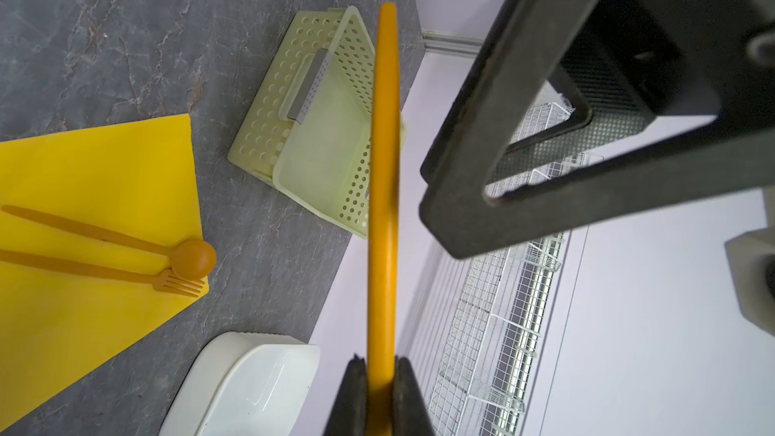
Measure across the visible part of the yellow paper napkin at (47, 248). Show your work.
Actual span ≈ 19.9 cm
Endpoints: (30, 138), (70, 384)
Span in the image = √((70 - 30)² + (384 - 138)²) = 249 px
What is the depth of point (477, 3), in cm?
70.2
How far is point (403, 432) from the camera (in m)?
0.066
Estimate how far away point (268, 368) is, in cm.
54.8
